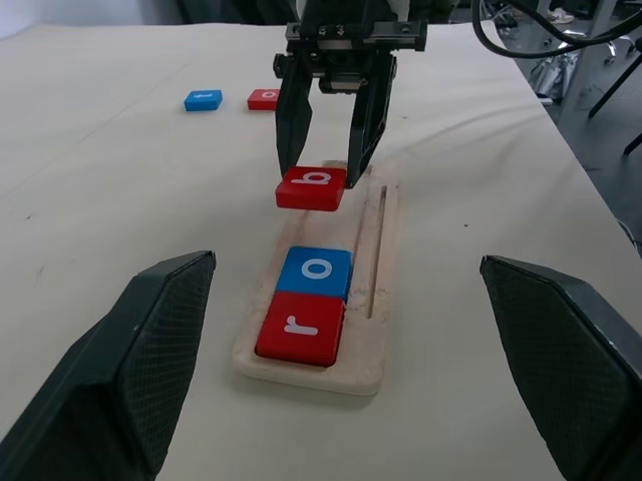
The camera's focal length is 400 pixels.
Need to know the nearer one: the spot at pixel (192, 118) or the spot at pixel (243, 303).
(A) the spot at pixel (243, 303) (B) the spot at pixel (192, 118)
A
Let me check the distance from the spot at pixel (518, 111) to the spot at pixel (335, 317).
(A) 14.4 cm (B) 7.1 cm (C) 29.3 cm (D) 3.5 cm
C
From where this photo was taken, how far away is the spot at pixel (518, 111)?
(A) 35.2 cm (B) 18.4 cm (C) 9.6 cm
A
distance from camera to the spot at pixel (335, 317)?
(A) 29.7 cm (B) 16.6 cm (C) 9.3 cm
B
Depth of the spot at pixel (358, 107) from the viewer?
(A) 40.6 cm (B) 19.4 cm (C) 28.1 cm (D) 58.7 cm
B
From where this photo was taken, how far away is the spot at pixel (297, 263)?
(A) 19.3 cm (B) 9.5 cm (C) 4.6 cm (D) 2.3 cm
A
how about the spot at pixel (372, 335), is it farther than 23 cm from the camera
(A) Yes (B) No
B
